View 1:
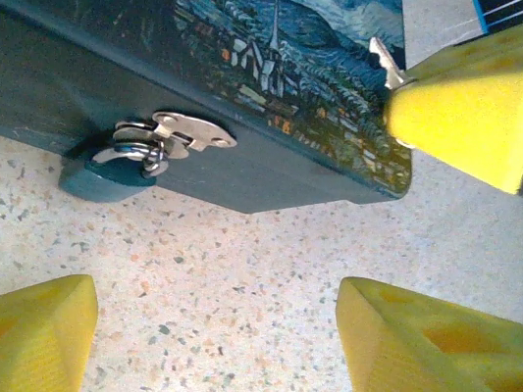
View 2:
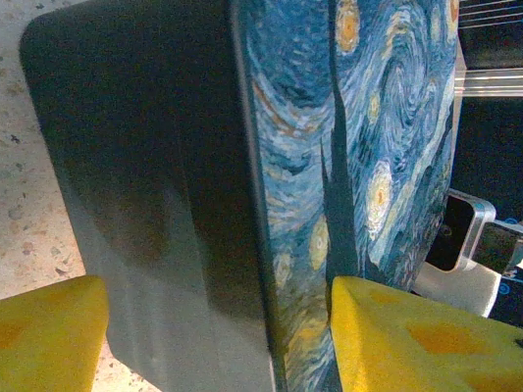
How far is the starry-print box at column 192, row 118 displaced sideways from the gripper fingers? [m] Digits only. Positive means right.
-0.004
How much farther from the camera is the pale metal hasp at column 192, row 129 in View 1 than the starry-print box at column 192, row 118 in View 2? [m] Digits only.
0.027
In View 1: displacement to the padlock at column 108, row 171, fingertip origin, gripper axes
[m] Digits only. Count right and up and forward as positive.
-0.033, 0.016, 0.033
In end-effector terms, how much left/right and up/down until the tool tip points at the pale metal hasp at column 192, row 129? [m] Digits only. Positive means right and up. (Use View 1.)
-0.006, 0.037
